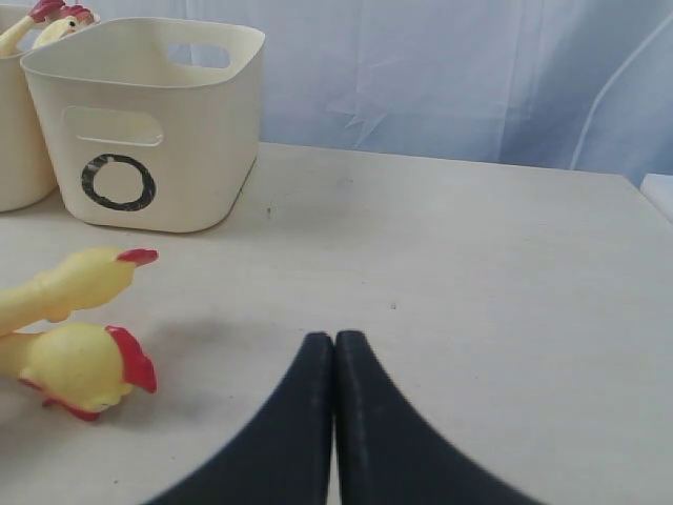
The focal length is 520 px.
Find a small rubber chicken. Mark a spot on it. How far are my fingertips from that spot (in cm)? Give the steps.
Where the fingertips would meet: at (332, 368), depth ≈ 12.0 cm
Small rubber chicken: at (82, 365), depth ≈ 29.5 cm
Ahead = object depth - fingertip depth = 29.5 - 12.0 = 17.5 cm
Right of the fingertips ≈ -14.2 cm
Down from the fingertips ≈ 4.4 cm
Total distance = sqrt(ahead^2 + right^2 + down^2) = sqrt(17.5^2 + (-14.2)^2 + 4.4^2) = 23.0 cm
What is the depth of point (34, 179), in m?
0.502
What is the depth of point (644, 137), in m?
0.764
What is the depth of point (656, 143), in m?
0.766
